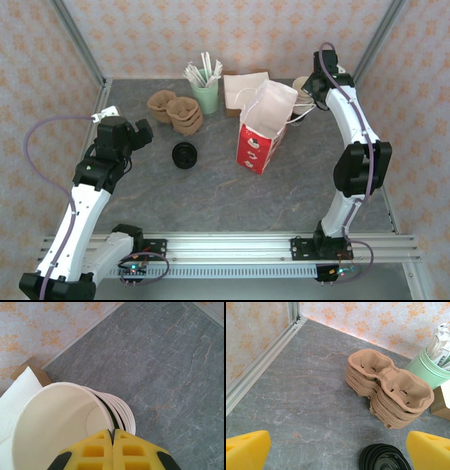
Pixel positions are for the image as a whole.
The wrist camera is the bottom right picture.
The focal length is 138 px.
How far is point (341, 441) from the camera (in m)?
0.345
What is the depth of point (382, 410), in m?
0.324
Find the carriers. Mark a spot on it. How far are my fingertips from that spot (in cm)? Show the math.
Where the fingertips would meet: pixel (338, 437), depth ≈ 9.4 cm
Carriers: pixel (390, 386), depth ≈ 33.0 cm
Forward = object depth − fingertip depth = 33.0 − 9.4 = 23.6 cm
Right of the fingertips ≈ 12.9 cm
Down from the fingertips ≈ -3.5 cm
Straight-line distance = √(forward² + right² + down²) = √(23.6² + 12.9² + (-3.5)²) = 27.1 cm
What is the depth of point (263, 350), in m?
0.501
